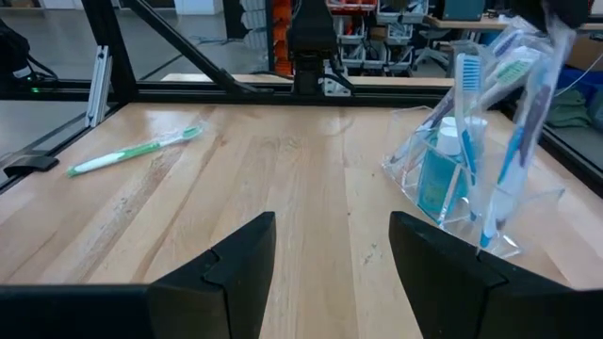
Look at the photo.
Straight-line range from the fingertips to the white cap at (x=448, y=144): 9.2 inches.
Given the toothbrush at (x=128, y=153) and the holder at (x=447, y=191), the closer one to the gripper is the holder.
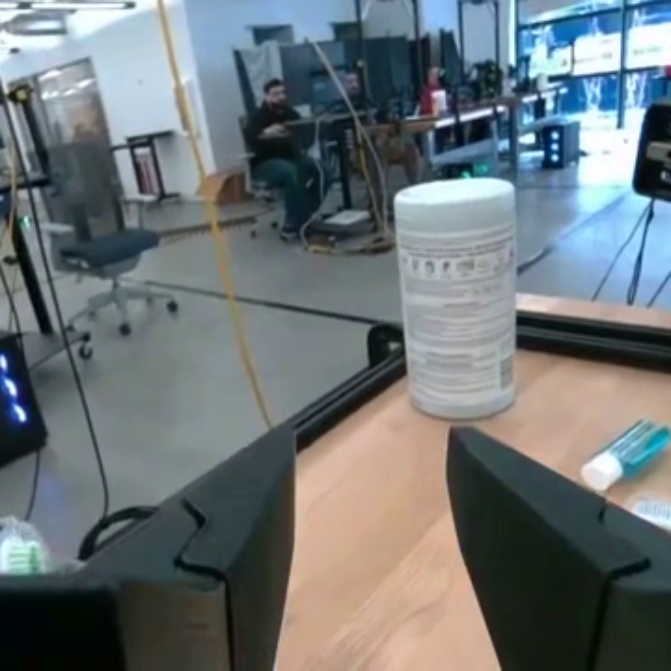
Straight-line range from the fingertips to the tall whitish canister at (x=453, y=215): 16.8 inches.
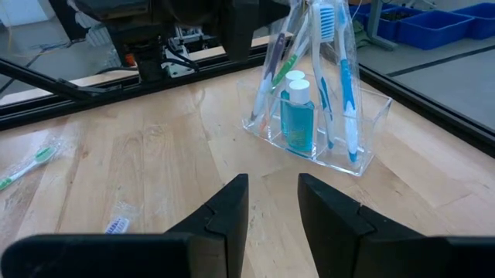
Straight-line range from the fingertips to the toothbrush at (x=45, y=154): 16.7 inches.
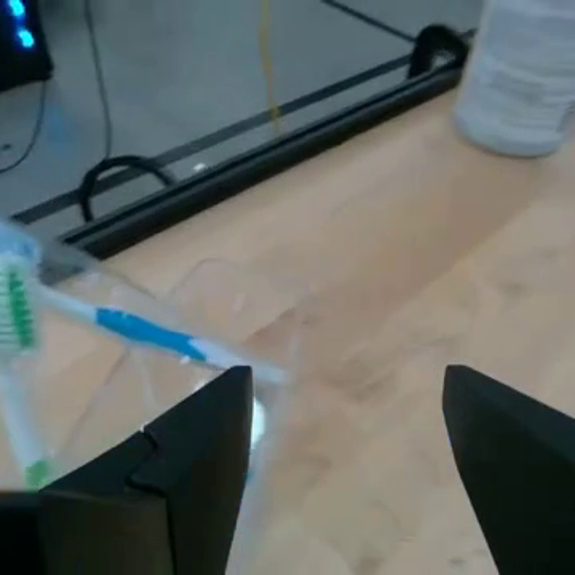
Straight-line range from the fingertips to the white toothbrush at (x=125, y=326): 4.9 inches.
